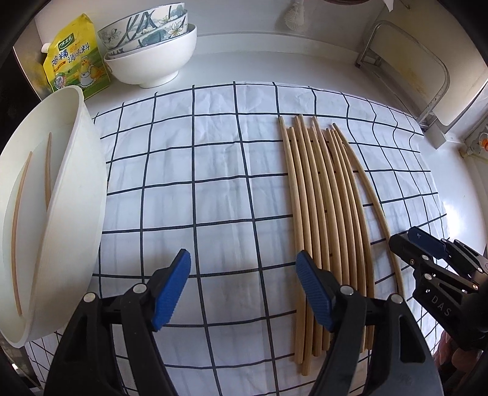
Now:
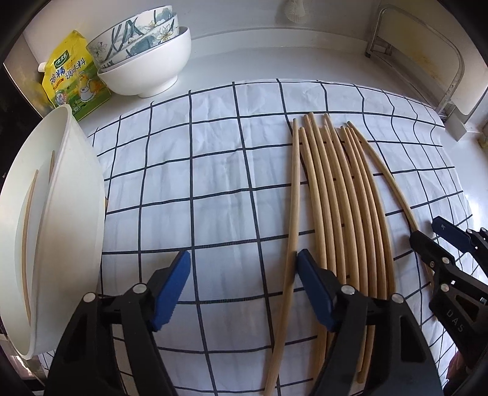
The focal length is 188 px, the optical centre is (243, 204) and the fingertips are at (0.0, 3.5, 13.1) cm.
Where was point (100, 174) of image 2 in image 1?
[103, 156]
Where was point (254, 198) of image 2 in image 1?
[250, 184]
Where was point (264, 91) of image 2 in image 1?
[262, 93]
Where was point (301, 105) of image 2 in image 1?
[293, 107]
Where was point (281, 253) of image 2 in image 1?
[274, 232]
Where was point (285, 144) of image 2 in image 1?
[276, 140]
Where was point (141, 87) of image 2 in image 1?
[145, 78]
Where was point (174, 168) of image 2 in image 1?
[177, 155]
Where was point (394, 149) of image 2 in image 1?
[374, 151]
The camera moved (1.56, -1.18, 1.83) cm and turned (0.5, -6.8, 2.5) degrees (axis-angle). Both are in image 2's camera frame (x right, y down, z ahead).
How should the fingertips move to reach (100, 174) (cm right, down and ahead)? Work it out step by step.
Match in image 1: (103, 156)
Lens distortion: large, but it mostly cancels out here
Corrected for the turn = (103, 156) rotated by (-0.5, 6.8, -2.5) degrees = (134, 167)
Shift in x = 134 − 100 = 34 px
Pixels from centre = 134 − 243 = -109 px
Depth = (focal length × move right − pixels from centre × move ahead) ÷ shift = (188 × 1.56 − (-109) × 1.83) ÷ 34 = (293.28 − (-199.47)) ÷ 34 = 492.75 ÷ 34 = 14.5 cm
Right of the camera ≈ -14.2 cm
Down from the camera ≈ -2.9 cm
From the fingertips = (right, down, depth) − fingertips = (-14.2, -2.9, 14.5) − (0.0, 3.5, 13.1) = (-14.2, -6.4, 1.4) cm
Between the fingers? no
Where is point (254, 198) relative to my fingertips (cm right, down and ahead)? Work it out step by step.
Match in image 1: (250, 184)
Lens distortion: small
Corrected for the turn = (250, 184) rotated by (-0.5, 6.8, -2.5) degrees = (272, 185)
Shift in x = 272 − 254 = 18 px
Pixels from centre = 272 − 243 = 29 px
Depth = (focal length × move right − pixels from centre × move ahead) ÷ shift = (188 × 1.56 − 29 × 1.83) ÷ 18 = (293.28 − 53.07) ÷ 18 = 240.21 ÷ 18 = 13.3 cm
Right of the camera = (x − centre x) × depth ÷ focal length = (254 − 243) × 13.3 ÷ 188 = 0.8 cm
Down from the camera = (y − centre y) × depth ÷ focal length = (198 − 204) × 13.3 ÷ 188 = -0.4 cm
From the fingertips = (right, down, depth) − fingertips = (0.8, -0.4, 13.3) − (0.0, 3.5, 13.1) = (0.8, -3.9, 0.2) cm
Between the fingers? no
